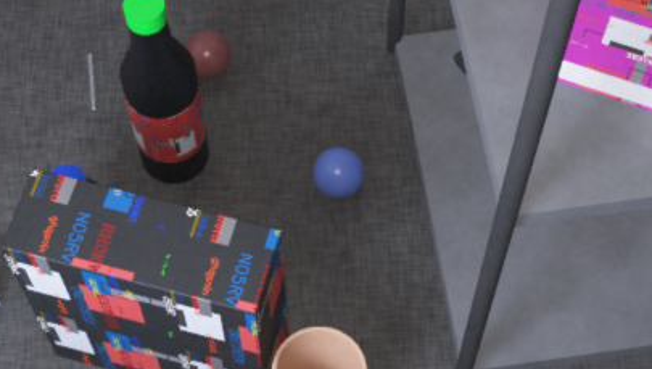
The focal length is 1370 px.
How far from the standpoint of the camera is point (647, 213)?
1.151 metres

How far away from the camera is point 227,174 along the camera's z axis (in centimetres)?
118.6

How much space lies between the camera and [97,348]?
1.063 metres

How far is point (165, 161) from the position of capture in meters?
1.145

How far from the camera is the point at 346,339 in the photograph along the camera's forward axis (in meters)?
1.024

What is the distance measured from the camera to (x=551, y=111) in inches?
33.97

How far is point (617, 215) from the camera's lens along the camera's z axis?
1.150 metres

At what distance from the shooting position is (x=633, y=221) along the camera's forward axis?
3.765 ft

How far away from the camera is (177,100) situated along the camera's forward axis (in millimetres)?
1063
